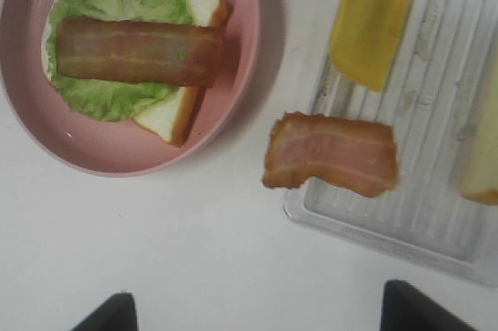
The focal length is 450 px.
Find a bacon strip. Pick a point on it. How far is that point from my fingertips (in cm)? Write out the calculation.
Where the fingertips would meet: at (251, 319), depth ≈ 12.0 cm
Bacon strip: at (130, 52), depth ≈ 31.8 cm
Ahead = object depth - fingertip depth = 31.8 - 12.0 = 19.8 cm
Right of the fingertips ≈ -8.4 cm
Down from the fingertips ≈ -13.5 cm
Straight-line distance = √(ahead² + right² + down²) = √(19.8² + (-8.4)² + (-13.5)²) = 25.4 cm
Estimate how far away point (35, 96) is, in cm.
35.5
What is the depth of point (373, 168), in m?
0.298
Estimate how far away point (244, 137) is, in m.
0.329
